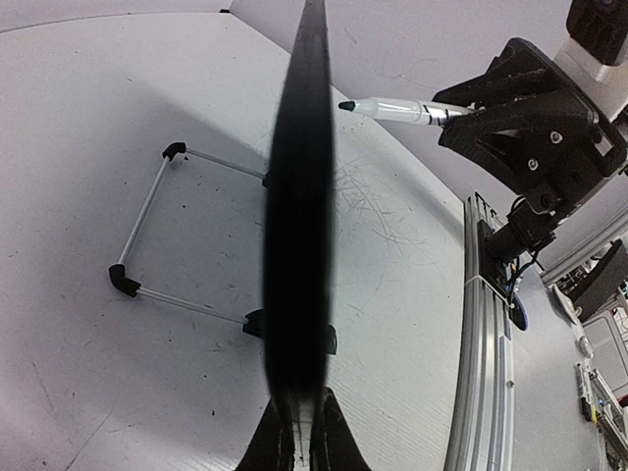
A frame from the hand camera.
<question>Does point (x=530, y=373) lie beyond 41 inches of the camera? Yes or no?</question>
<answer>No</answer>
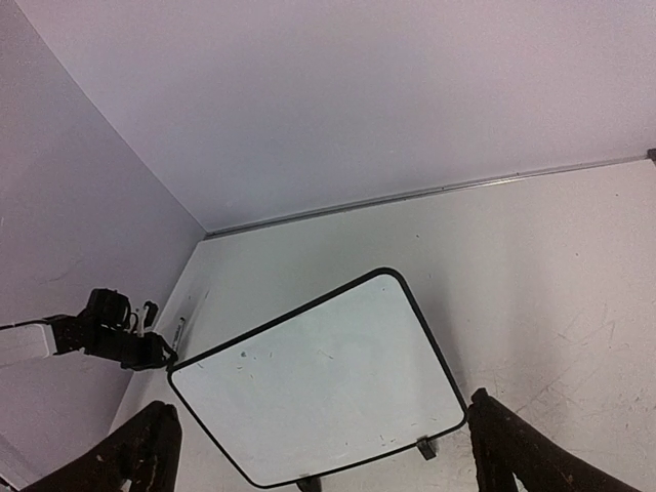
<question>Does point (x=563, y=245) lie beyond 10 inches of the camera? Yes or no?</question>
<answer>Yes</answer>
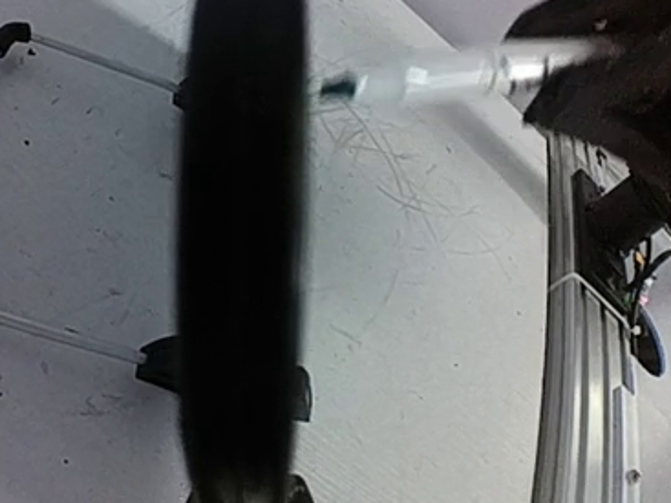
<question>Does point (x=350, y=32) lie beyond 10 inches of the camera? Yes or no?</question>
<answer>Yes</answer>
